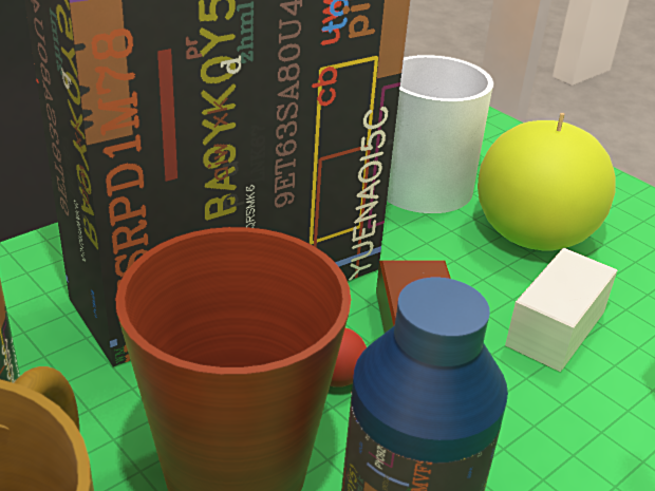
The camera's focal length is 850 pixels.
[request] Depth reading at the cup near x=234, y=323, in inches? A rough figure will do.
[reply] 14 inches
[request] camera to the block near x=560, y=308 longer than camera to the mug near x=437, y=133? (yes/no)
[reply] No
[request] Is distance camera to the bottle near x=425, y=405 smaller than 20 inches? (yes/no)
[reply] Yes
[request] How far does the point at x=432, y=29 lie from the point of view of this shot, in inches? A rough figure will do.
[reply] 99 inches
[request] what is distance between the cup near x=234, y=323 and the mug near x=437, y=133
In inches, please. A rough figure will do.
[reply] 8 inches
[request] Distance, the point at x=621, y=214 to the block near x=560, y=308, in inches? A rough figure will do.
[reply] 6 inches
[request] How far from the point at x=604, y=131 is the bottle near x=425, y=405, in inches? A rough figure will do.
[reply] 75 inches
